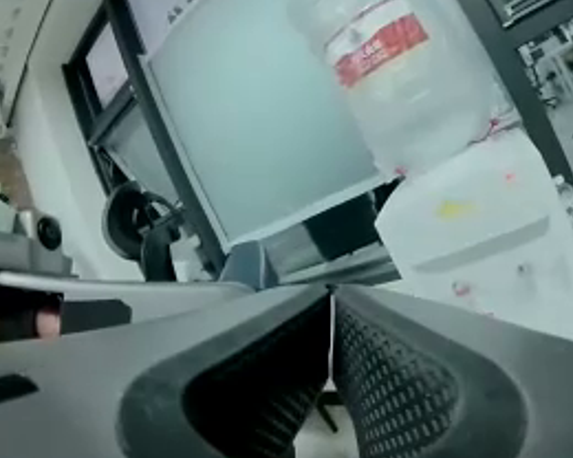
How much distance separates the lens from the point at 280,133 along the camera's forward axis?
1480 millimetres

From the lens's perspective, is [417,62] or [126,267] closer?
[417,62]

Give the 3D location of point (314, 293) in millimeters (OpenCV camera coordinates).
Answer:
(9, 21, 110)

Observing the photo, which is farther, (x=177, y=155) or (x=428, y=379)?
(x=177, y=155)

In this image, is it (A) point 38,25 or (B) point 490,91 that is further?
(A) point 38,25

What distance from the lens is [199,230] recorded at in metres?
1.94

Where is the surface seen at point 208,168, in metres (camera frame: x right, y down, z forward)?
(-0.440, -0.323, 1.844)

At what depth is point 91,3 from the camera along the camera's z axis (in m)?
1.80

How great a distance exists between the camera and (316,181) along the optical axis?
148.3 cm

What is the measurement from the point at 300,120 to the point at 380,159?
85.9 cm

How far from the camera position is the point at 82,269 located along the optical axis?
254.5cm

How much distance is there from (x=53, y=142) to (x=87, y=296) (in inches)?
109.03

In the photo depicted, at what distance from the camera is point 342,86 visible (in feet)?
1.90

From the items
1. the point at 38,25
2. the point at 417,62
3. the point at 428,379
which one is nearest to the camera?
the point at 428,379

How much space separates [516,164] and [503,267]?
0.19 metres

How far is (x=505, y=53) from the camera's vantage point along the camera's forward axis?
789 millimetres

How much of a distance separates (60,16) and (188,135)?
132.0cm

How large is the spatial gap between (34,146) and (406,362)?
10.721 ft

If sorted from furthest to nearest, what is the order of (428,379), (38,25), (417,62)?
(38,25), (417,62), (428,379)

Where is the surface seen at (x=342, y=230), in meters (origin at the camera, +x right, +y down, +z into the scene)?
(0.324, 0.013, 1.963)

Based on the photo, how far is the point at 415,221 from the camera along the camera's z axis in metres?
0.53

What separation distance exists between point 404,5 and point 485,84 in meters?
0.21

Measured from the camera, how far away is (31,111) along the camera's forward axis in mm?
2318
